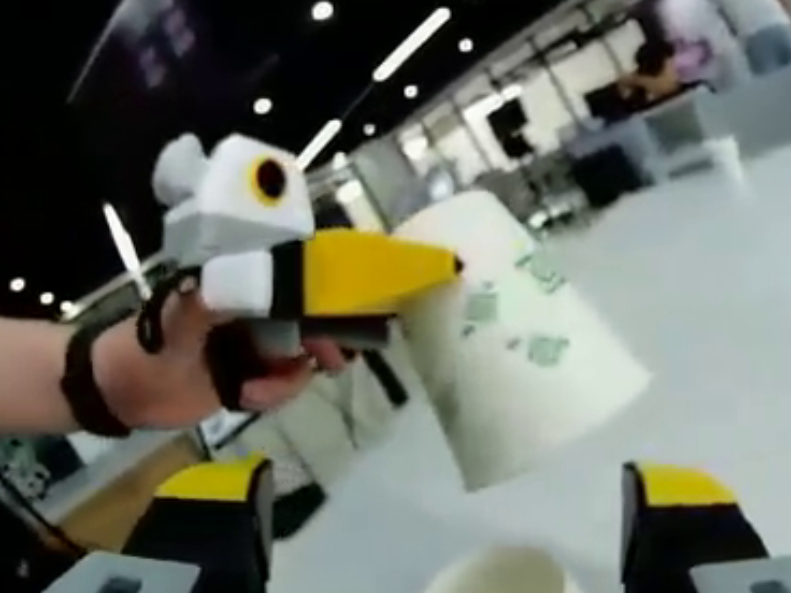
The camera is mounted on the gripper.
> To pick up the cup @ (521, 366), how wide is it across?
55mm.
